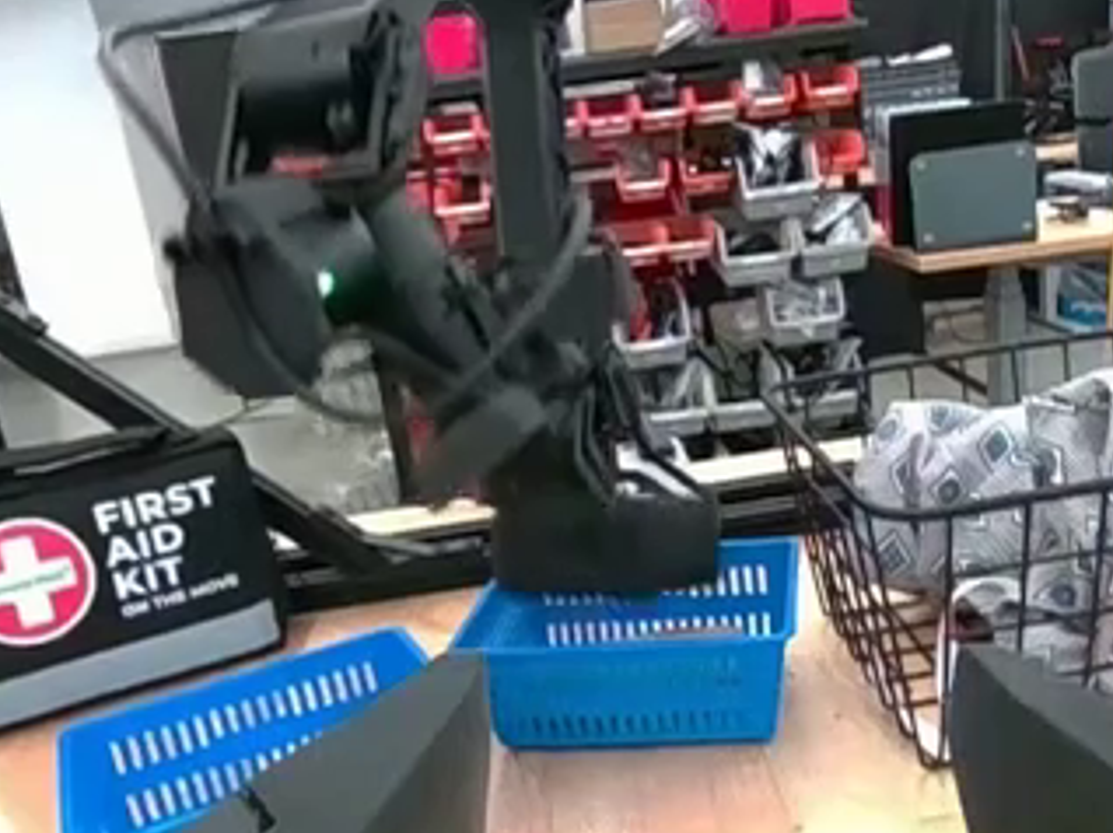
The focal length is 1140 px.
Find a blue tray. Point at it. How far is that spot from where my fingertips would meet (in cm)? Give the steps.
Where the fingertips would meet: at (722, 694), depth ~ 10.9 cm
Blue tray: at (614, 673), depth ~ 47.9 cm
Ahead = object depth - fingertip depth = 47.9 - 10.9 = 37.0 cm
Right of the fingertips ~ -1.0 cm
Down from the fingertips ~ 5.4 cm
Total distance = sqrt(ahead**2 + right**2 + down**2) = sqrt(37.0**2 + (-1.0)**2 + 5.4**2) = 37.4 cm
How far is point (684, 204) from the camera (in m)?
2.20
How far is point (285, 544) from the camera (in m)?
0.71
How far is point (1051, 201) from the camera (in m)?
2.48
